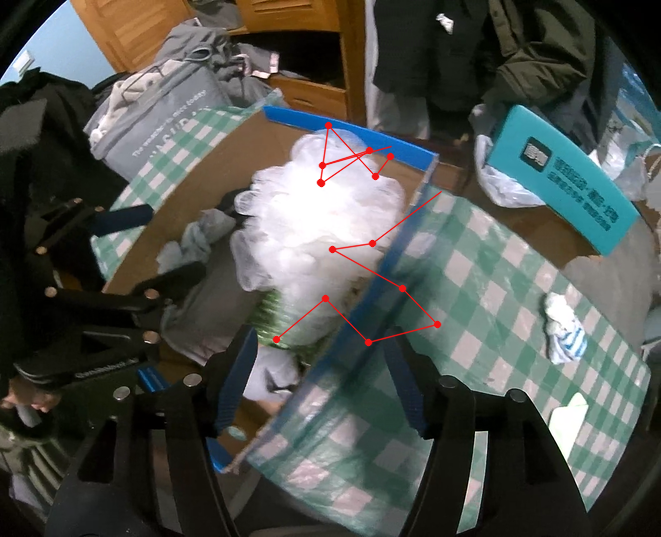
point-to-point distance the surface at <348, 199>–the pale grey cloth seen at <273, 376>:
15.8 cm.
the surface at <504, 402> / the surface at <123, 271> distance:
32.4 cm.
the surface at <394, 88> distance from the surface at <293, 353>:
50.7 cm.
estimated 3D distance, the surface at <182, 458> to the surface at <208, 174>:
28.8 cm.
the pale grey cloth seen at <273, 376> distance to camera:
20.4 cm.
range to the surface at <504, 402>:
6.0 cm.
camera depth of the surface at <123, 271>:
22.0 cm.
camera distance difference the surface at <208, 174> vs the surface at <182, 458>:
22.1 cm.
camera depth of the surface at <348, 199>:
18.0 cm.
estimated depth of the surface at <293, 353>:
22.2 cm.
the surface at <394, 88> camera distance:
40.6 cm.
